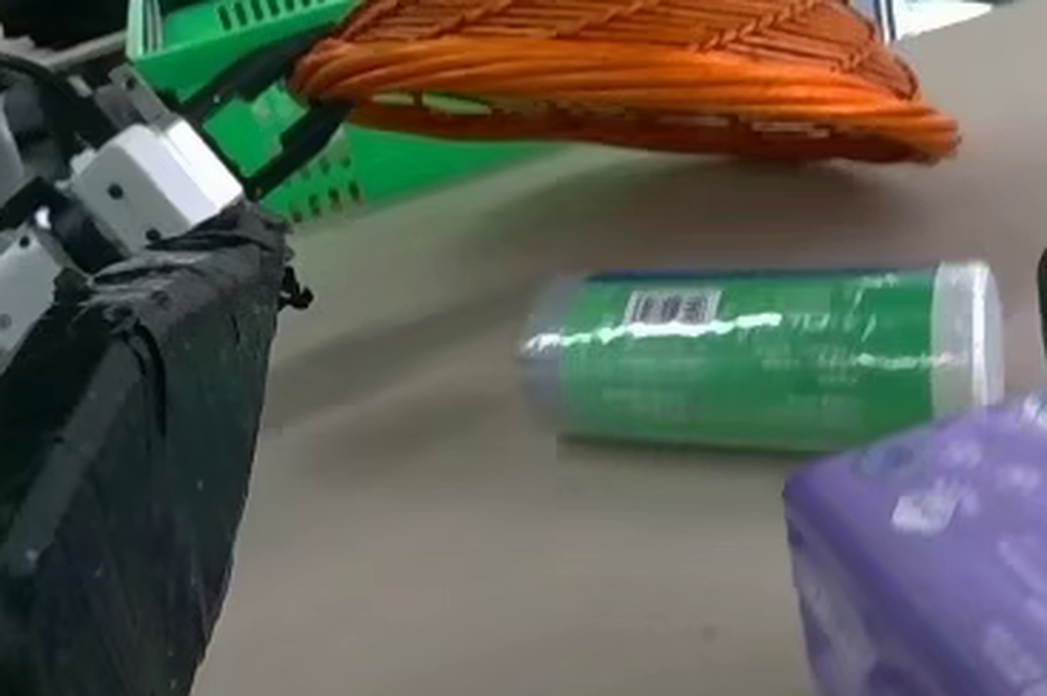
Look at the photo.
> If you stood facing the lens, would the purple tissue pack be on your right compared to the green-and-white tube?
no
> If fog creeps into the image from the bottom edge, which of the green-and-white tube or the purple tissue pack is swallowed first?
the purple tissue pack
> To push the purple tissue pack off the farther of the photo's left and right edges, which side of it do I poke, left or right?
right
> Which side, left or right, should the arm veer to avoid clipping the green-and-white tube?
left
